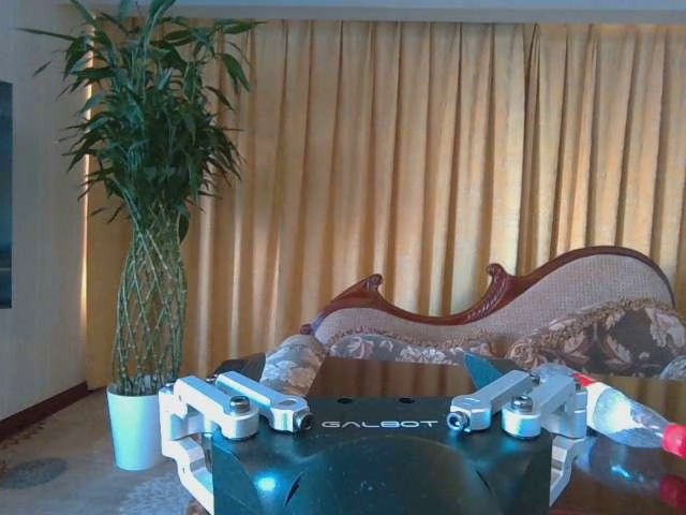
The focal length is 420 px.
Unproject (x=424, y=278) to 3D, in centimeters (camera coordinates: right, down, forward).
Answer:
(47.1, 9.6, 251.6)

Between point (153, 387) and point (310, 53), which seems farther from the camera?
point (310, 53)

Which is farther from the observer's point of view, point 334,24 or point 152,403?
point 334,24

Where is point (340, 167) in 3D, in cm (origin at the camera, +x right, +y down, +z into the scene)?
(-3.3, -56.4, 252.7)

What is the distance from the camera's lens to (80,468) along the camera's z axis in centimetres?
185.1

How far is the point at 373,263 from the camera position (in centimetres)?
253.8

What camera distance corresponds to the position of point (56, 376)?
241.9cm

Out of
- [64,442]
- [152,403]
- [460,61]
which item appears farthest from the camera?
[460,61]

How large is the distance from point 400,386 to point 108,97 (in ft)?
5.83

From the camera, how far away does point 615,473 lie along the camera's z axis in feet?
1.49

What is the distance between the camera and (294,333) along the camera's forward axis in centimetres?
256.6

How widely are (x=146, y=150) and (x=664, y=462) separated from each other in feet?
6.25

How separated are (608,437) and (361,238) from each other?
6.717ft

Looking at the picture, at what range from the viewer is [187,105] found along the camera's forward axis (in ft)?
6.00

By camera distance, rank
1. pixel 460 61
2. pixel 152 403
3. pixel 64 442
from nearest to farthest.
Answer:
pixel 152 403 → pixel 64 442 → pixel 460 61

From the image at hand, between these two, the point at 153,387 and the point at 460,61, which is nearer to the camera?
the point at 153,387

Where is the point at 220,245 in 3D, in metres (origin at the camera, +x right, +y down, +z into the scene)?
(-0.768, -0.105, 2.585)

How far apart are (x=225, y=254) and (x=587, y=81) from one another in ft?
7.80

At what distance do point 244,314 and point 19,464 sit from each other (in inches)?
48.94

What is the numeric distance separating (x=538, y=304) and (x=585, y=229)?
880mm

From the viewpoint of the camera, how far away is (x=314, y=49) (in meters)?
2.51

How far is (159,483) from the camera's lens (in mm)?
1763

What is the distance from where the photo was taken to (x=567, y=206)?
2491 mm
